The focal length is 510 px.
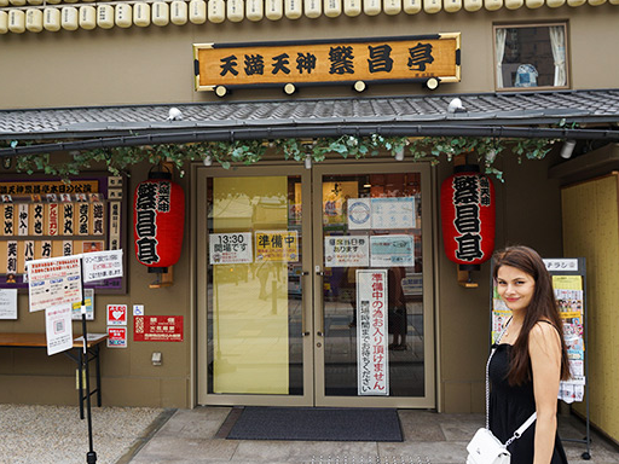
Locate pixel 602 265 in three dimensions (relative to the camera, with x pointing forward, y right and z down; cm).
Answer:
(543, 303, 34)

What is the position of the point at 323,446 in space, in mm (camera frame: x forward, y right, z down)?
(5483, 141, 2234)

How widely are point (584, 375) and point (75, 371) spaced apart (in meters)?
6.02

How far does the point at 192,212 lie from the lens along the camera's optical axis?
670 cm

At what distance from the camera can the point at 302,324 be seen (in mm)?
6685

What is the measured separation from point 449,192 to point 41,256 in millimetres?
5249

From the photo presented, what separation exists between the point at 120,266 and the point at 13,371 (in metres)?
3.17

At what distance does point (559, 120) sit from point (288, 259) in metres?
3.49

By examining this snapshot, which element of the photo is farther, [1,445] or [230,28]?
[230,28]

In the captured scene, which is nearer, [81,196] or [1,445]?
[1,445]

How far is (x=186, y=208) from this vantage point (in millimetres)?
6660

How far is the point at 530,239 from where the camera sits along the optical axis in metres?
6.45

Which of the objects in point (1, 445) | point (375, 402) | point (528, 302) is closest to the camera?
point (528, 302)

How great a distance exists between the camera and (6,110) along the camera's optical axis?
7.13m

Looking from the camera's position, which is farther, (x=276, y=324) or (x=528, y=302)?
(x=276, y=324)

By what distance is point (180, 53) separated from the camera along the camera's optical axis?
275 inches

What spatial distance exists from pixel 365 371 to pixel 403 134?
10.6ft

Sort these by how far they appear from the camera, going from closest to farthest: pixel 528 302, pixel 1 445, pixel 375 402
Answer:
pixel 528 302 → pixel 1 445 → pixel 375 402

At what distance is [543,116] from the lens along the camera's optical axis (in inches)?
190

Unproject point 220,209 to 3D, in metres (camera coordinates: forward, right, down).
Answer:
(6.76, -1.18, -0.30)

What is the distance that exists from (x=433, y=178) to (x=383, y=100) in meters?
1.17

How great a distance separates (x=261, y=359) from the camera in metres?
6.77

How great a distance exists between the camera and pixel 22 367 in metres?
6.79
